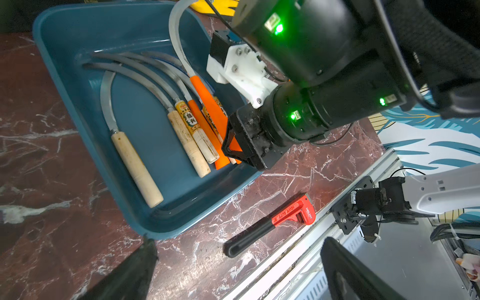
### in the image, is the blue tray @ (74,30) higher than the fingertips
Yes.

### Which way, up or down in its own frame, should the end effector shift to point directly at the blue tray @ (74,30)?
Up.

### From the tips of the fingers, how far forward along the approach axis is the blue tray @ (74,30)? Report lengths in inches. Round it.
10 inches.

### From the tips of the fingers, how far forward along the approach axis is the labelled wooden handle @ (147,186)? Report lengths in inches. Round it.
6 inches.

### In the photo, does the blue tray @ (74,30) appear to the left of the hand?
Yes.

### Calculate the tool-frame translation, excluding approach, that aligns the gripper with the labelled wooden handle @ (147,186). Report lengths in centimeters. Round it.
Left by 14 centimeters, down by 8 centimeters.

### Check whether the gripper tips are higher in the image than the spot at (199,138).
No.

